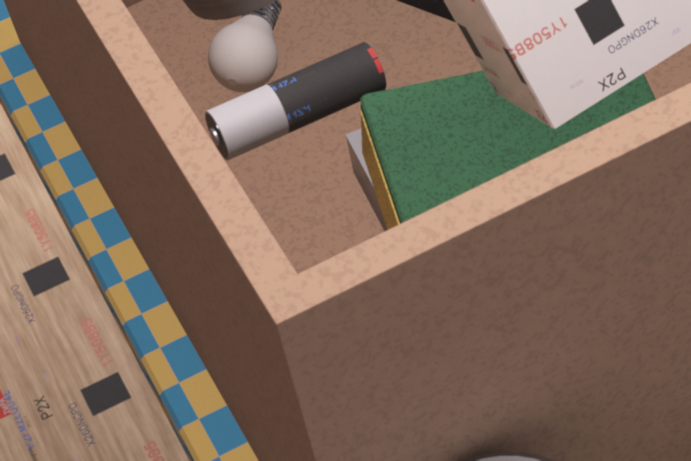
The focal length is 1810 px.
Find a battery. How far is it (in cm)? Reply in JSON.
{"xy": [295, 101], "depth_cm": 70.0}
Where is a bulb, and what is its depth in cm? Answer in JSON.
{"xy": [246, 50], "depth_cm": 85.6}
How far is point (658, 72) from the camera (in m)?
0.851
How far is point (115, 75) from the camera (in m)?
0.609
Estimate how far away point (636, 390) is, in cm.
63.7
